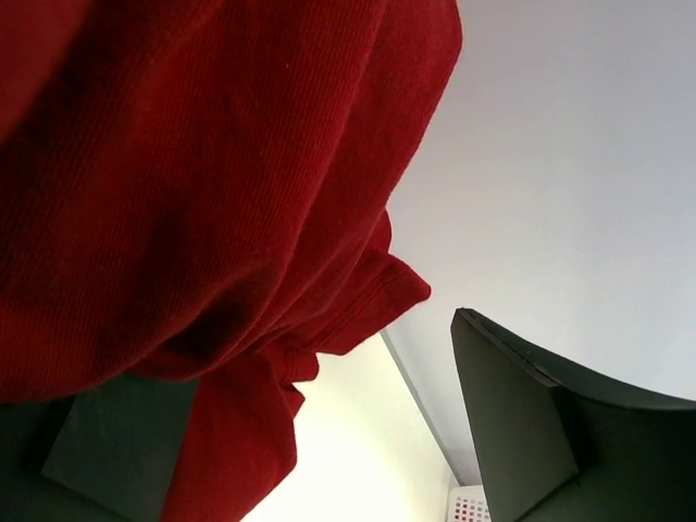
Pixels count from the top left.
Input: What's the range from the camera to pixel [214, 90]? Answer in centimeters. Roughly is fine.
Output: 6 cm.
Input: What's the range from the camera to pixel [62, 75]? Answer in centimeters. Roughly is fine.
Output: 5 cm.
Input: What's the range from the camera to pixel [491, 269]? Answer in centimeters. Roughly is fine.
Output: 41 cm.
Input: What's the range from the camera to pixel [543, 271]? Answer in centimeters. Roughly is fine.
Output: 39 cm.
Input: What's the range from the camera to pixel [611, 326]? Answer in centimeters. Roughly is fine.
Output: 42 cm.
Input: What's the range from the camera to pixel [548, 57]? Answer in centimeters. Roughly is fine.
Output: 25 cm.
